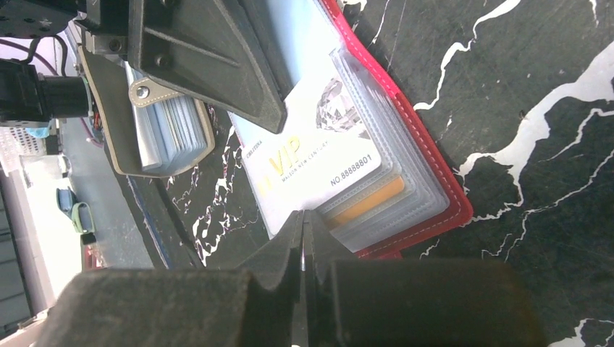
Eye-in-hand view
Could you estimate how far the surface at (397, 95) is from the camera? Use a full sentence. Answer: The picture puts the surface at (397, 95) at a depth of 5.1 inches.
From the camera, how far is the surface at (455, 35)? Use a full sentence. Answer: The camera is separated from the surface at (455, 35) by 4.4 inches.
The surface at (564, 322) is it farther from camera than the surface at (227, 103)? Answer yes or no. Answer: No.
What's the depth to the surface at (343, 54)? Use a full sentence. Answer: Along the camera's viewing axis, the surface at (343, 54) is 5.1 inches out.
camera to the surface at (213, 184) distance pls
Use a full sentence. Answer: Seen from the camera, the surface at (213, 184) lies at a depth of 10.6 inches.
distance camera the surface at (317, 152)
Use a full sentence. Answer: The distance from the camera to the surface at (317, 152) is 5.5 inches.
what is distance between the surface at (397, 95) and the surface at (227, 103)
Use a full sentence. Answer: The surface at (397, 95) and the surface at (227, 103) sit about 3.3 inches from each other.
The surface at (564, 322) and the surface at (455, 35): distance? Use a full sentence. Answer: The surface at (564, 322) and the surface at (455, 35) are 4.2 inches apart.
